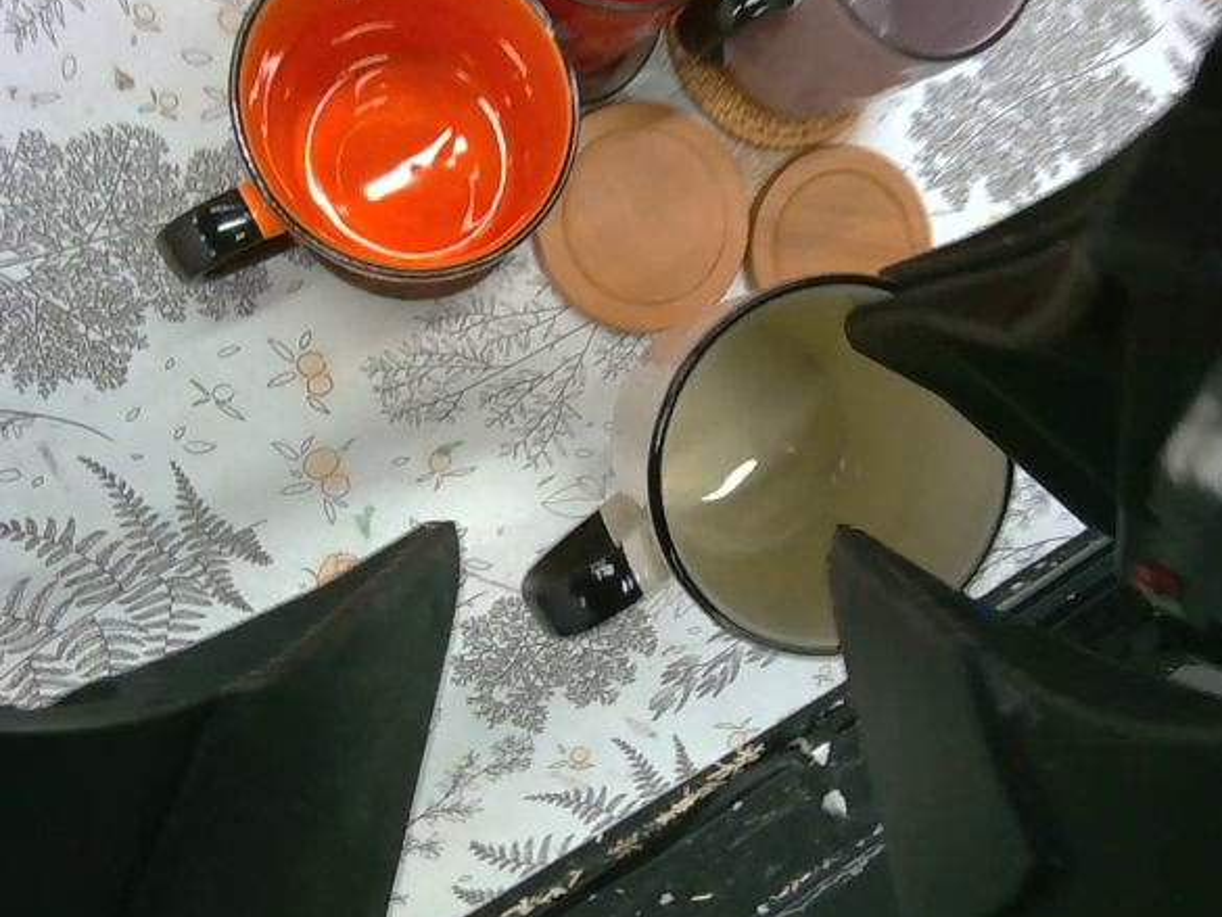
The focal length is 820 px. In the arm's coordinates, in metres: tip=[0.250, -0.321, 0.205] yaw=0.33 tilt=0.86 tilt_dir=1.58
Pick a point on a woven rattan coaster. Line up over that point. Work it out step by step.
Woven rattan coaster: at (707, 84)
Spot straight below the gripper: (488, 459)
Gap right in the picture: about 0.087 m
Gap up in the picture: about 0.150 m
Picture right, in the arm's axes = (cos(yaw), sin(yaw)) = (cos(0.33), sin(0.33)) = (0.946, 0.324)
Picture up, in the arm's axes = (-sin(yaw), cos(yaw)) = (-0.324, 0.946)
Move = gap right * picture right + gap up * picture up = 0.087 * (0.946, 0.324) + 0.150 * (-0.324, 0.946) = (0.034, 0.170) m
Target = tip + move = (0.250, -0.321) + (0.034, 0.170) = (0.284, -0.151) m
Distance to move = sqrt(0.034^2 + 0.170^2) = 0.173 m
Already lined up (within 0.02 m)? 0.173 >= 0.02, so no
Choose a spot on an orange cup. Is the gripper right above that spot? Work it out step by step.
Orange cup: at (406, 109)
Spot straight below the gripper: (488, 459)
Gap right in the picture: about -0.030 m
Gap up in the picture: about 0.125 m
Picture right, in the arm's axes = (cos(yaw), sin(yaw)) = (cos(0.33), sin(0.33)) = (0.946, 0.324)
Picture up, in the arm's axes = (-sin(yaw), cos(yaw)) = (-0.324, 0.946)
Move = gap right * picture right + gap up * picture up = -0.030 * (0.946, 0.324) + 0.125 * (-0.324, 0.946) = (-0.069, 0.109) m
Target = tip + move = (0.250, -0.321) + (-0.069, 0.109) = (0.181, -0.212) m
Distance to move = sqrt((-0.069)^2 + 0.109^2) = 0.129 m
Lined up (within 0.02 m)? 0.129 >= 0.02, so no
